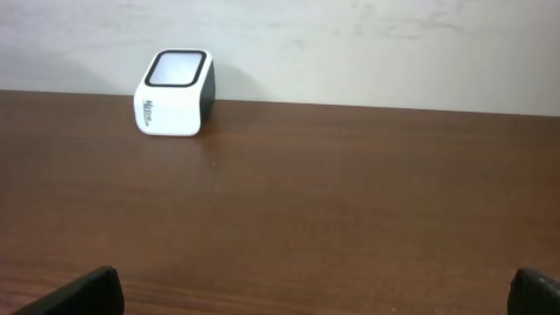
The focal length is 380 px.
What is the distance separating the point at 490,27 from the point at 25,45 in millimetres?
746

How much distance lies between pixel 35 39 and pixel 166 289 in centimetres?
55.9

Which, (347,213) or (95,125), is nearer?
(347,213)

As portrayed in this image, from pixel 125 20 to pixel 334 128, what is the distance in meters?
0.375

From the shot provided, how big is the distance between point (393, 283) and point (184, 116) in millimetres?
350

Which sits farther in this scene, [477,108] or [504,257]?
[477,108]

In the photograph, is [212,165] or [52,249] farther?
[212,165]

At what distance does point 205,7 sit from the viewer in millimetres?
585

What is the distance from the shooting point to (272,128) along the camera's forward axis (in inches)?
21.92

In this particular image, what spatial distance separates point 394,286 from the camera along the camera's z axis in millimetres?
306

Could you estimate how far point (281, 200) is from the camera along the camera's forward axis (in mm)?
410

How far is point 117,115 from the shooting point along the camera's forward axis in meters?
0.610

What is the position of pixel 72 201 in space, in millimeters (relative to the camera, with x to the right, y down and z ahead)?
(-219, 47, 422)

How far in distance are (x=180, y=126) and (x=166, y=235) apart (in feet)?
0.669

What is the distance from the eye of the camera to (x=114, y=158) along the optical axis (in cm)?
49.8

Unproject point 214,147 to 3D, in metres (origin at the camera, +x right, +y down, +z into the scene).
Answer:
(-0.085, -0.013, 0.516)

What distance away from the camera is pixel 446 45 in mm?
545

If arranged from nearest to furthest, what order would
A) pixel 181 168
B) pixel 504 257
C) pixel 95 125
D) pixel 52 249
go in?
1. pixel 504 257
2. pixel 52 249
3. pixel 181 168
4. pixel 95 125

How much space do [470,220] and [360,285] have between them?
0.145m

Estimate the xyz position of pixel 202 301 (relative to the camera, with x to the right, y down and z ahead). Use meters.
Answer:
(-0.059, 0.111, 0.302)

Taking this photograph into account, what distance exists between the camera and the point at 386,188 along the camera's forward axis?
0.421 metres

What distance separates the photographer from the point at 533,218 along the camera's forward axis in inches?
14.58

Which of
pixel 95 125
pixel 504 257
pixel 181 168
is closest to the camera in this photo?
pixel 504 257
